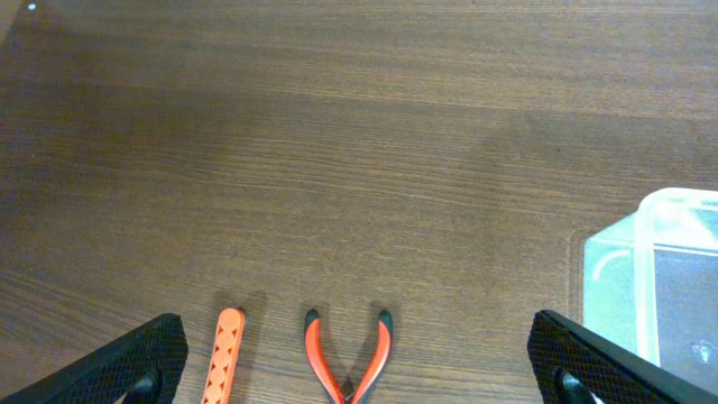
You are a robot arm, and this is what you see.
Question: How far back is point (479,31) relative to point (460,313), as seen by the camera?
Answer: 3.3 in

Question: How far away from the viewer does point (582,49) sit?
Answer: 14.5 in

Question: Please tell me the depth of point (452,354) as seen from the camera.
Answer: 11.6 in

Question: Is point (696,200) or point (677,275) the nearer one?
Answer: point (696,200)

